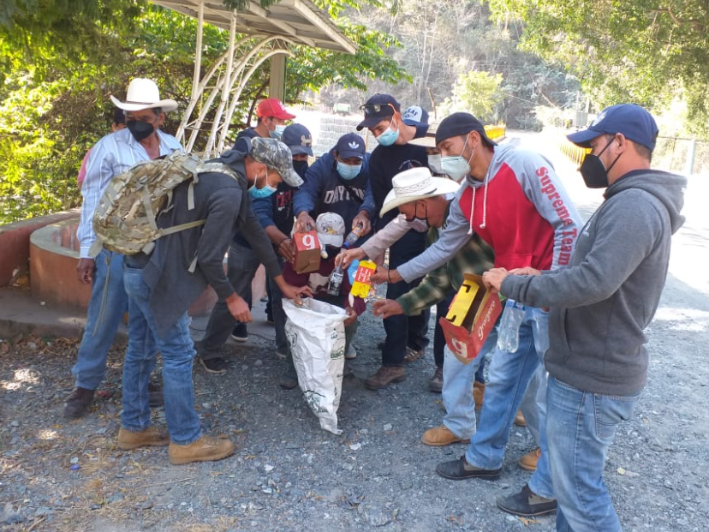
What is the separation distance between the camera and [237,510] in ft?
10.5

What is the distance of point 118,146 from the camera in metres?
4.01

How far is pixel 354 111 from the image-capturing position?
41524mm

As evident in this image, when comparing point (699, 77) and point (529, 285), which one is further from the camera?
point (699, 77)

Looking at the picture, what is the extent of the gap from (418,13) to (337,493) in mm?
50679

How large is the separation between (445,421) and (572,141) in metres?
2.03

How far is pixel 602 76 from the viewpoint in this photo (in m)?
24.9

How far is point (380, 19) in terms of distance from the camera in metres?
49.1

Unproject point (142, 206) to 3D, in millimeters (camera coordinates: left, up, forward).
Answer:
(1052, 293, 3244)

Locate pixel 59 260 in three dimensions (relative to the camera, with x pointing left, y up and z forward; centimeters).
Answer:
(240, 4, 532)

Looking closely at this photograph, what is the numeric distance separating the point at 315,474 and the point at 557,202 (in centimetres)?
192

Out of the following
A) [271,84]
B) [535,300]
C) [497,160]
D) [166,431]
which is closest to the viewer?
[535,300]

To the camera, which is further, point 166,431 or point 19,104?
point 19,104

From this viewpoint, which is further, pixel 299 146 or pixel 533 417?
pixel 299 146

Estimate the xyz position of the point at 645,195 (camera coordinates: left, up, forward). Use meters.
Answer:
(-0.95, 0.23, 2.11)

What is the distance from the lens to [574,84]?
4806 centimetres

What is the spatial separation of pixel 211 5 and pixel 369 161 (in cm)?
272

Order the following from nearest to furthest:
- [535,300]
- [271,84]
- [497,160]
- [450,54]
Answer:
1. [535,300]
2. [497,160]
3. [271,84]
4. [450,54]

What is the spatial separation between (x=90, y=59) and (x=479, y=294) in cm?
470

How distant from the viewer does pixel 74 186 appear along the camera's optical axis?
1076 centimetres

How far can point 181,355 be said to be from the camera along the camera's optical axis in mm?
3427

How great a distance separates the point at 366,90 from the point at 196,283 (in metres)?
8.80

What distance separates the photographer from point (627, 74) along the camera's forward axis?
24926 millimetres
